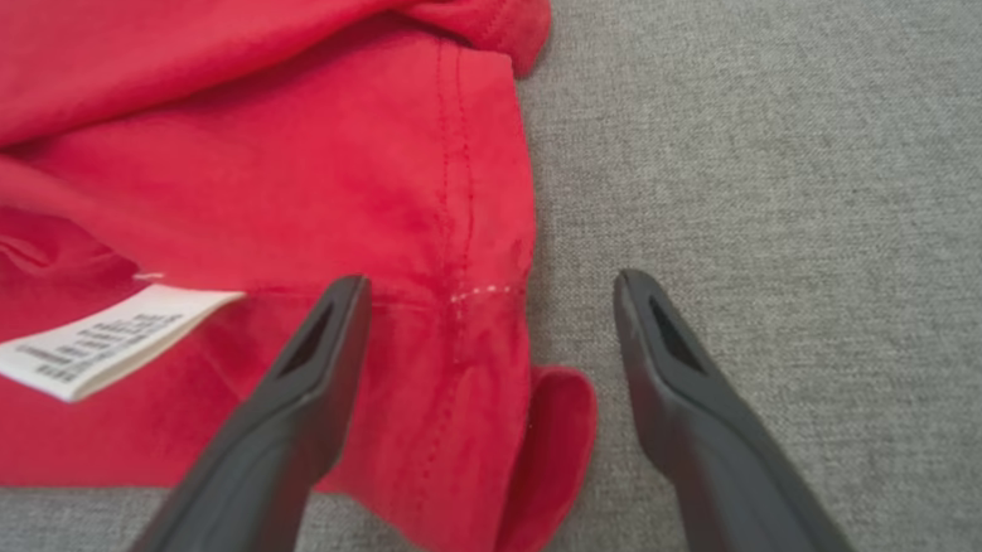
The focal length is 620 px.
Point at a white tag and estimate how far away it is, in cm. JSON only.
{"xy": [73, 358], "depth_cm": 9.0}
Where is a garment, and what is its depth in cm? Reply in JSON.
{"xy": [179, 93], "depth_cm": 14.6}
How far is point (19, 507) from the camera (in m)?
0.125
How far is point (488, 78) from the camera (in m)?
0.143
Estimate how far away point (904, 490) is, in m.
0.102
